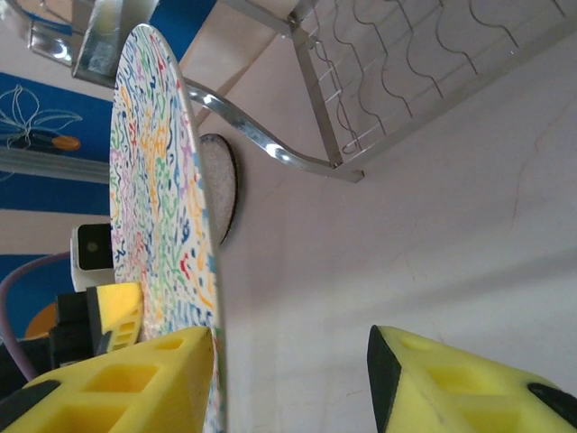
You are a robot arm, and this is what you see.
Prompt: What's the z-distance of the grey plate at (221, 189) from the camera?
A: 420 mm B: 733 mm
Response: B

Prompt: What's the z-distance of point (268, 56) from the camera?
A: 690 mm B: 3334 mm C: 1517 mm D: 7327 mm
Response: A

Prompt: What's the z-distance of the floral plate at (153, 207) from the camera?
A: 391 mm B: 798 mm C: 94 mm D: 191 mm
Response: D

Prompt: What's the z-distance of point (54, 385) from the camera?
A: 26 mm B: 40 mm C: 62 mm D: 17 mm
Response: C

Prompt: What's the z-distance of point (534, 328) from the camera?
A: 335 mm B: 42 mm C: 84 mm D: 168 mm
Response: A

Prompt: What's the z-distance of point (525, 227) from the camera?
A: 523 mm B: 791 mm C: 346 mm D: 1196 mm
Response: C

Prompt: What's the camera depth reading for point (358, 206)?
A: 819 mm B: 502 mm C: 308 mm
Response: B

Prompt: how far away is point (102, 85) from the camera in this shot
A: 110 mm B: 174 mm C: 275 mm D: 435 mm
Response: C

